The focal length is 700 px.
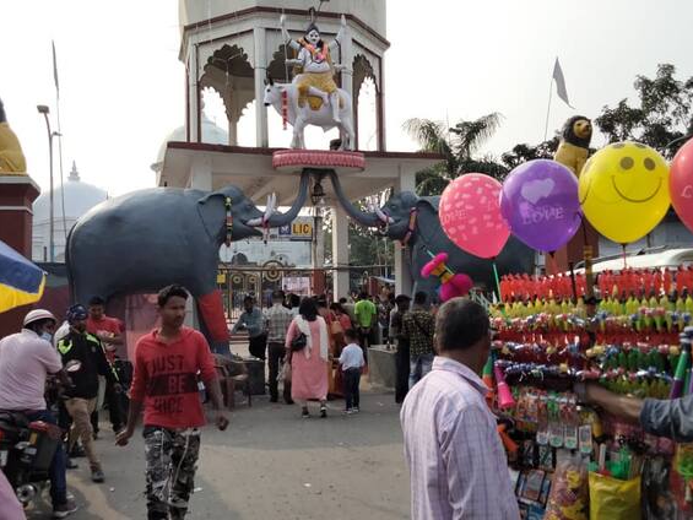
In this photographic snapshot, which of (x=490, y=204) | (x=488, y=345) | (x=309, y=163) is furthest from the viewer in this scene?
(x=309, y=163)

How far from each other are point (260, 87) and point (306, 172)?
8.74 ft

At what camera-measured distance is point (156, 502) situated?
4130mm

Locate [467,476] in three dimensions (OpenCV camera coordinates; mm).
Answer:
(364, 651, 2145)

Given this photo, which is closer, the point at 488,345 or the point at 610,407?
the point at 488,345

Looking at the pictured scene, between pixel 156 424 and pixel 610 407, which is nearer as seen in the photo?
pixel 610 407

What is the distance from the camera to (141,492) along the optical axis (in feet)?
18.3

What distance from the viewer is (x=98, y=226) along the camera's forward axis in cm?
1003

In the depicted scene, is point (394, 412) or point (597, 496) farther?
point (394, 412)

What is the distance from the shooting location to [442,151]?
21.6 meters

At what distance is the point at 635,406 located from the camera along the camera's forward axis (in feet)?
9.65

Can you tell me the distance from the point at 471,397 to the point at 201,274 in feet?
28.1

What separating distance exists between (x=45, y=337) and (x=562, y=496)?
4.37m

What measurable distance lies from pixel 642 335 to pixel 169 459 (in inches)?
106

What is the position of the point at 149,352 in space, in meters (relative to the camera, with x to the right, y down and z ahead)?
(-1.19, 0.56, 4.18)

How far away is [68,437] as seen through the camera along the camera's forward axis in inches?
248

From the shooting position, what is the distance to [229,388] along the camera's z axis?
352 inches

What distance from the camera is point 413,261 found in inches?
494

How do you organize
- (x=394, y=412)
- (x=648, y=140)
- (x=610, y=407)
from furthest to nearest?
(x=648, y=140) > (x=394, y=412) > (x=610, y=407)

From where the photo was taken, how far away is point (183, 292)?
4.19 m

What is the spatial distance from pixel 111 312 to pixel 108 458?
158 inches

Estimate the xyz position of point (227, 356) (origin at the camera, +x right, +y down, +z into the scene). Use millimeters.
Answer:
(-1734, 1402, 10171)

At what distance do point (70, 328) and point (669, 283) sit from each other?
491 cm
